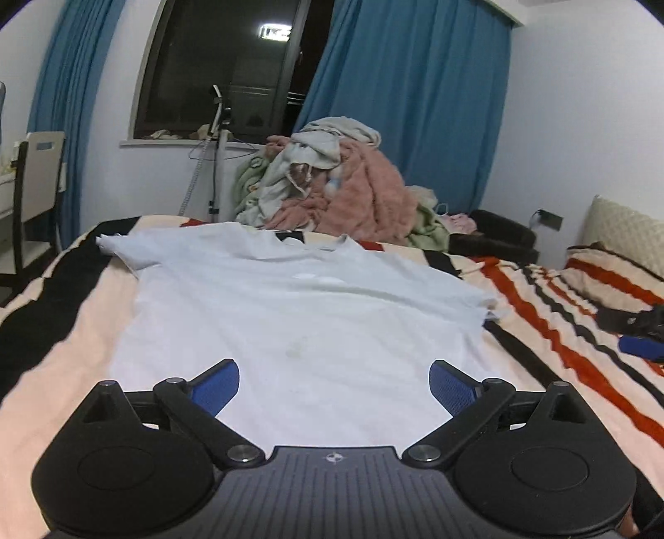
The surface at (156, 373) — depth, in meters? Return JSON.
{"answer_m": 0.280}
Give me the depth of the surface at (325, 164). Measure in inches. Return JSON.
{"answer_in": 52.6}
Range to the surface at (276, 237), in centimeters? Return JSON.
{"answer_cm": 67.3}
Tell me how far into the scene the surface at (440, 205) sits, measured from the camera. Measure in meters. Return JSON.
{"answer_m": 2.069}
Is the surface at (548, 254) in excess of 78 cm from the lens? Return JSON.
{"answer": true}
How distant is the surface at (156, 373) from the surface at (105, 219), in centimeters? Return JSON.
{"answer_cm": 187.1}
